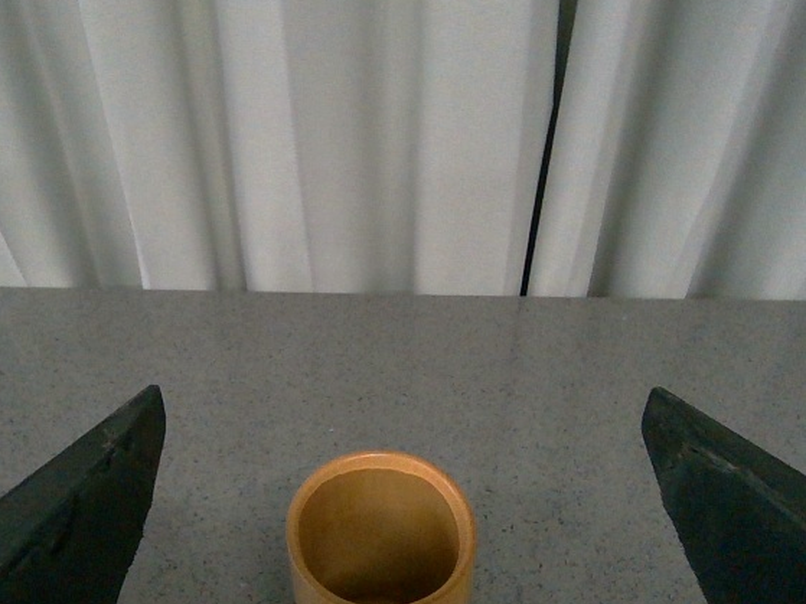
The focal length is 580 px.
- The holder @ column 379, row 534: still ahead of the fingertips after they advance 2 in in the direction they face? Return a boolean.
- true
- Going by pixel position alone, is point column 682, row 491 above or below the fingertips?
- below
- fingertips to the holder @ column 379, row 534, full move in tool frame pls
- 0.4 in right, 7.9 in down, 4.6 in forward
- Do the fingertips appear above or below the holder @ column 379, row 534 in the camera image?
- above
